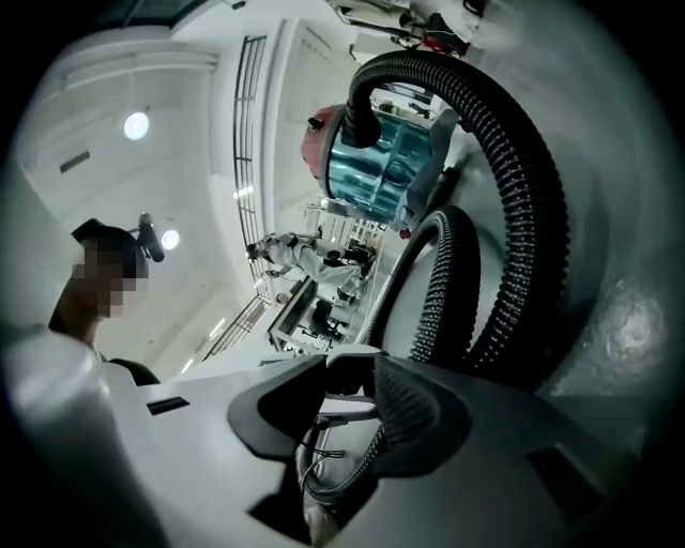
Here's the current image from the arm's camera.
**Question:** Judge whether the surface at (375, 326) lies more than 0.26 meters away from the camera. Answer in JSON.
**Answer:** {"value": true}

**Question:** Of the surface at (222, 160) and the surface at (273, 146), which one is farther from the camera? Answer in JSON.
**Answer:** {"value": "surface at (222, 160)"}

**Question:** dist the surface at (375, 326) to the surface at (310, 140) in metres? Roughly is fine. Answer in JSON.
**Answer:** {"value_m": 0.5}

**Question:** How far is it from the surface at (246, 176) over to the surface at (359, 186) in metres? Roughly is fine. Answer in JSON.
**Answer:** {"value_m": 4.1}

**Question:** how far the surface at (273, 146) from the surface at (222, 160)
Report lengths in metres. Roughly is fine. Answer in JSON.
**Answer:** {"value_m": 2.0}

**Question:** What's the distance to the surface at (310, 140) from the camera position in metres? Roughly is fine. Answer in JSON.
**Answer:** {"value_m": 0.3}

